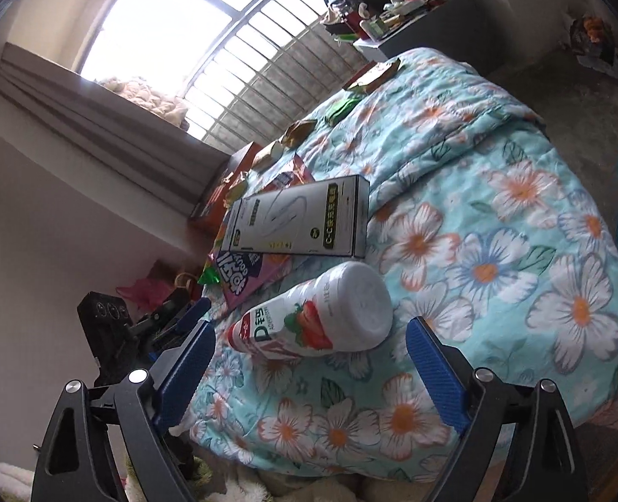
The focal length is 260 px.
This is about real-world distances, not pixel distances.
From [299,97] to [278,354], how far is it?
2445 mm

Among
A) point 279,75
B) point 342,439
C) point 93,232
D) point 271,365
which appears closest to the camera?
point 342,439

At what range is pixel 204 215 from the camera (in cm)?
117.6

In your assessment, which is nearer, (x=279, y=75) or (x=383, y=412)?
(x=383, y=412)

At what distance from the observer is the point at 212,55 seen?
169.0 centimetres

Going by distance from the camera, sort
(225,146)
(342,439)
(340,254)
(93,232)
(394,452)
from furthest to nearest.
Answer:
(225,146) → (93,232) → (340,254) → (342,439) → (394,452)

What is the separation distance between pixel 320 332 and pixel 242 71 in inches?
96.54

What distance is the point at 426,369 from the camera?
9.2cm

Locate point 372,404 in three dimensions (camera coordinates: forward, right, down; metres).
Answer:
(0.172, 0.050, 0.119)

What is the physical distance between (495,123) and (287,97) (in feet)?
7.809

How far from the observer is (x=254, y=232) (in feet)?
1.062

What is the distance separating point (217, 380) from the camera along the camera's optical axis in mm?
340

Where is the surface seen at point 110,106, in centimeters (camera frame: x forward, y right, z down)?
(96.0, -110.8, -81.2)

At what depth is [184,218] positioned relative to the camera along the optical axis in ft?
4.913

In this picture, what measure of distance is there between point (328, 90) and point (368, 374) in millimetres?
2485

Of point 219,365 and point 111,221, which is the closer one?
point 219,365

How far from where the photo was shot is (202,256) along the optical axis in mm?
1473

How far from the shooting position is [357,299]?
0.167 m

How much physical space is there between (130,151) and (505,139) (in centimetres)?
167.9

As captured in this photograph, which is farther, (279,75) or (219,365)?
(279,75)

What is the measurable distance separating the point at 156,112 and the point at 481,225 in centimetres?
222.8

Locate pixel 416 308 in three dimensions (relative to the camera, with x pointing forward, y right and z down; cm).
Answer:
(18.5, 8.3, 4.4)

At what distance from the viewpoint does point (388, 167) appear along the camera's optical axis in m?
0.261
